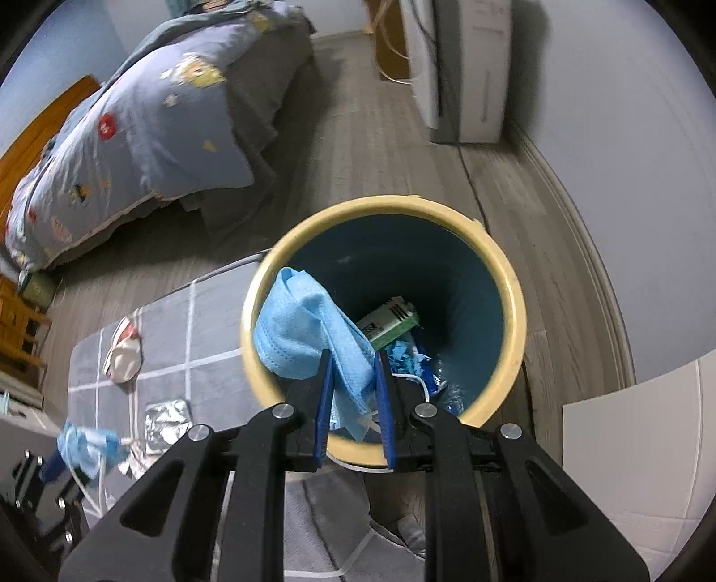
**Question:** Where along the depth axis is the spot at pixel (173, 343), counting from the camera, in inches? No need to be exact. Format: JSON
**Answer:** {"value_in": 12}

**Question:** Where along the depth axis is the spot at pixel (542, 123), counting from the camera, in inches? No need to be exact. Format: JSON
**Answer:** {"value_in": 19}

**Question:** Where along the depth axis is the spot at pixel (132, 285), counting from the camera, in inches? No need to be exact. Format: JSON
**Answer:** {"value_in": 28}

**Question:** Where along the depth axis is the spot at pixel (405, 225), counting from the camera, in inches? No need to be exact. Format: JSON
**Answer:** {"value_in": 12}

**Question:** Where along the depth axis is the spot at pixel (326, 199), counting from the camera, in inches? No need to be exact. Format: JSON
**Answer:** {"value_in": 27}

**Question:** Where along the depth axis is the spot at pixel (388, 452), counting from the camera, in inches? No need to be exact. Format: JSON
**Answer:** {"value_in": 3}

